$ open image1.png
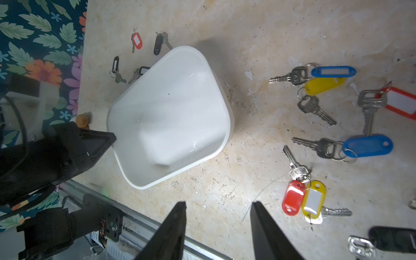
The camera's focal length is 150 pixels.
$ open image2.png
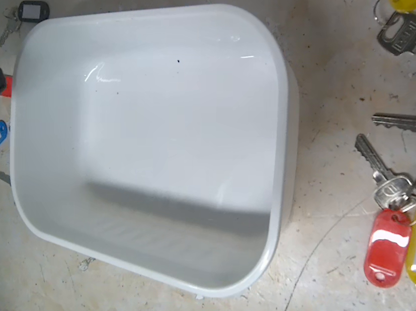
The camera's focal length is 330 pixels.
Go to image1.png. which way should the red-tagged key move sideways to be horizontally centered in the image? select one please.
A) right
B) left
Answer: B) left
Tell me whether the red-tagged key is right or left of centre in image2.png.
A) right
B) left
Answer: A) right
